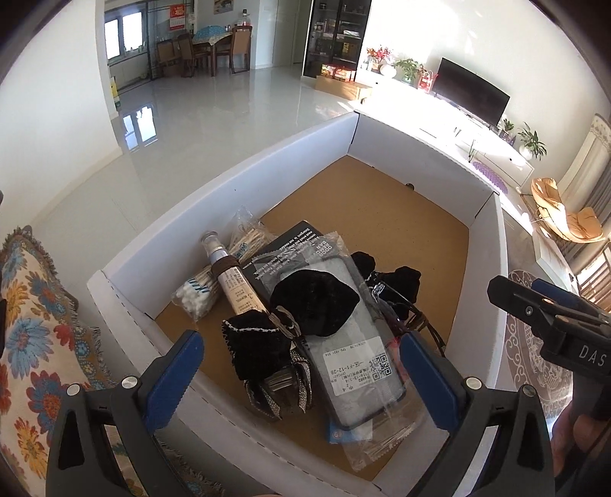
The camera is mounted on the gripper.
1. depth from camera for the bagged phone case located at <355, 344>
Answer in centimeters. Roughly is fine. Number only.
19
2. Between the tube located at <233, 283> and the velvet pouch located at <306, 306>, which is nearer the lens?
velvet pouch
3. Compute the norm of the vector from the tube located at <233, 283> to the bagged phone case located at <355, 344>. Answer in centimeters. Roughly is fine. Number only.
13
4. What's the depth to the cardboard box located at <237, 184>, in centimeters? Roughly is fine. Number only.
24
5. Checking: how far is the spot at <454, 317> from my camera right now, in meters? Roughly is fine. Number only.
0.27
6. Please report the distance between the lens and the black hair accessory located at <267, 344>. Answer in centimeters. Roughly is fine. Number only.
17
